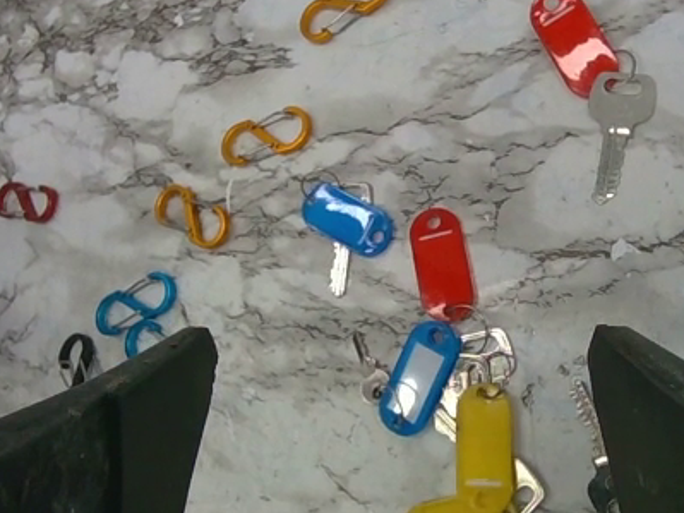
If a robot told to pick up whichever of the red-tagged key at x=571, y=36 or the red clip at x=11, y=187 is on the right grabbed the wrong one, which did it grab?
the red clip
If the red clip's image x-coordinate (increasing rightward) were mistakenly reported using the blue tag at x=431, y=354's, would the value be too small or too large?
too large
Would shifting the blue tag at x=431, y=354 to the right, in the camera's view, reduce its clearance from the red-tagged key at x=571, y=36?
yes
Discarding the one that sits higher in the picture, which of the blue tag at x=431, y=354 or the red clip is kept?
the blue tag
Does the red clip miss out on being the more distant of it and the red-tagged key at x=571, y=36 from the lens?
no
